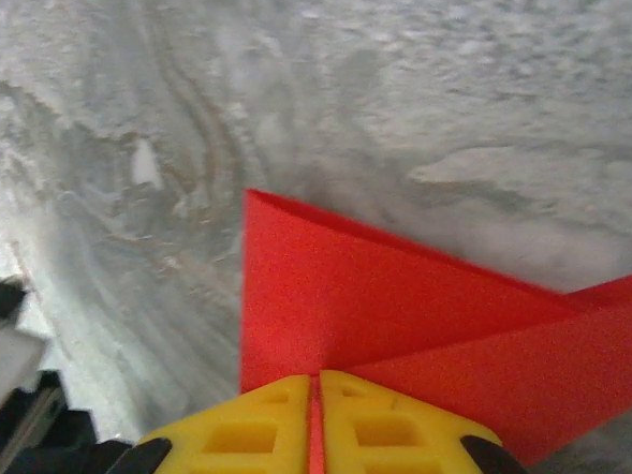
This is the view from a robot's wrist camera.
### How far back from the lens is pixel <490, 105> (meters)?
0.07

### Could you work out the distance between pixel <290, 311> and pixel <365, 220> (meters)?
0.03

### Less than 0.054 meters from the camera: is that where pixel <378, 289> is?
No

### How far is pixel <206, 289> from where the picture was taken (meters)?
0.14

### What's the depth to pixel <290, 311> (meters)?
0.10

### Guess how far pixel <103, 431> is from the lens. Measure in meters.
0.23

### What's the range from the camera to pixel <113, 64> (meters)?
0.16

